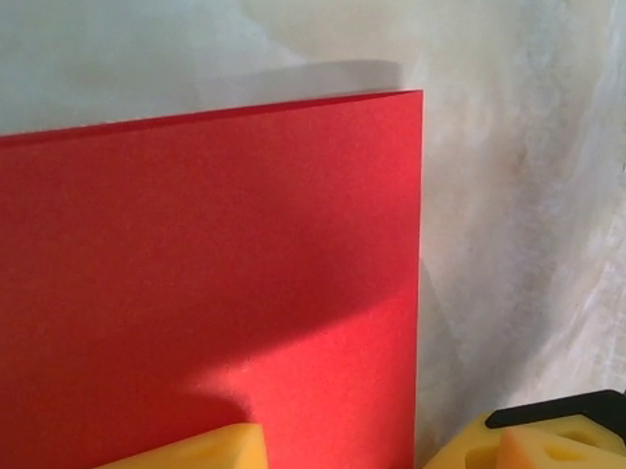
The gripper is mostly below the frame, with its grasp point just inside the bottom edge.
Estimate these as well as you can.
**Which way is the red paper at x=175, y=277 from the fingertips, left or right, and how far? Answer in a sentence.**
The side offset from the fingertips to the red paper at x=175, y=277 works out to 3.0 centimeters left.

